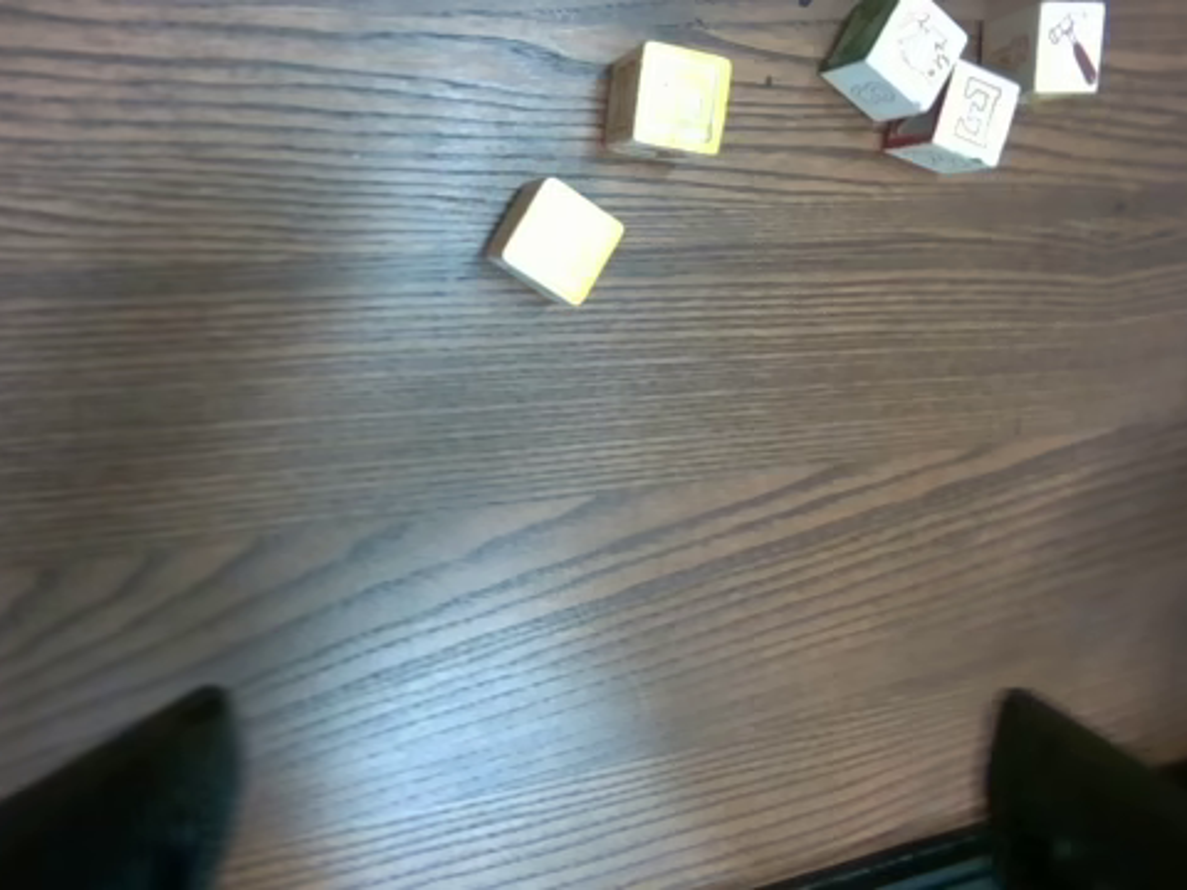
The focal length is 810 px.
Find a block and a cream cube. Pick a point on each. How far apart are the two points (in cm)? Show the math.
Block: pixel (555, 243), depth ≈ 24.6 cm
Cream cube: pixel (950, 139), depth ≈ 28.1 cm
Gap across the image ≈ 14.5 cm
Depth gap = 28.1 - 24.6 = 3.5 cm
Distance = √(gap across the image² + depth gap²) = √(14.5² + 3.5²) = 14.9 cm
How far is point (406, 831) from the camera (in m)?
0.32
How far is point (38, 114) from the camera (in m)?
0.23
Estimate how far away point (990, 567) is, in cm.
37.4
